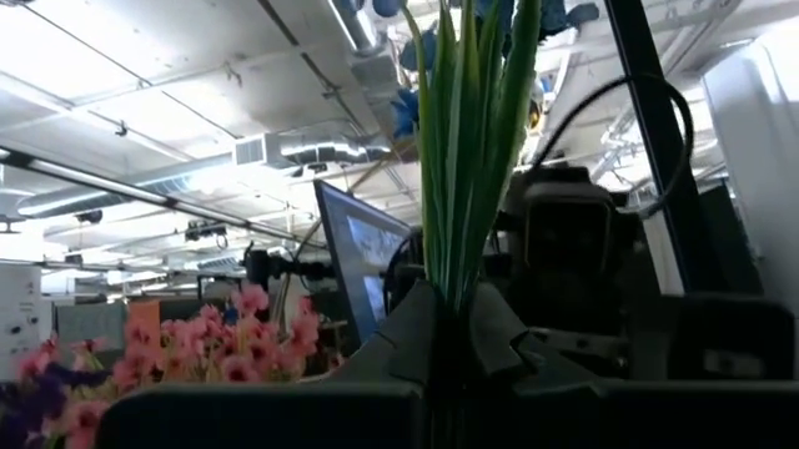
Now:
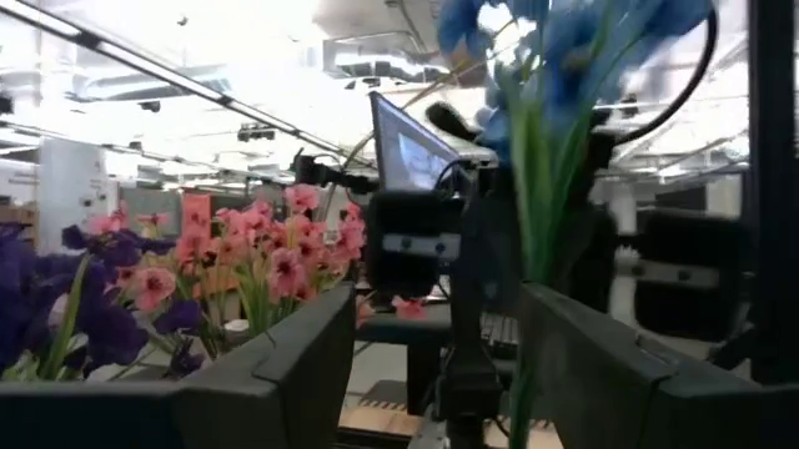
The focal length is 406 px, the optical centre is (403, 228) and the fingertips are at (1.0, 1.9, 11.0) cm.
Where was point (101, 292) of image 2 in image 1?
[24, 443]
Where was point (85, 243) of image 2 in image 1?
[2, 394]
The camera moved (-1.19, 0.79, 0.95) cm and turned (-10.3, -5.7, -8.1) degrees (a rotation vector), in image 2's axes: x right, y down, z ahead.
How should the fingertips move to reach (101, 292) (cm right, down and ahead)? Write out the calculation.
Match in image 1: (24, 443)
Lens distortion: small
Corrected for the turn = (24, 443) rotated by (10.3, 5.7, 8.1) degrees = (95, 300)
Disparity in y = 300 - 292 = 8 px, too small to triangulate
Estimated depth ≈ 20.1 cm
Right of the camera ≈ -15.1 cm
Down from the camera ≈ 3.2 cm
From the fingertips = (right, down, depth) - fingertips = (-15.1, 3.2, 20.1) - (1.0, 1.9, 11.0) = (-16.1, 1.3, 9.1) cm
Is that point where the fingertips would close? no
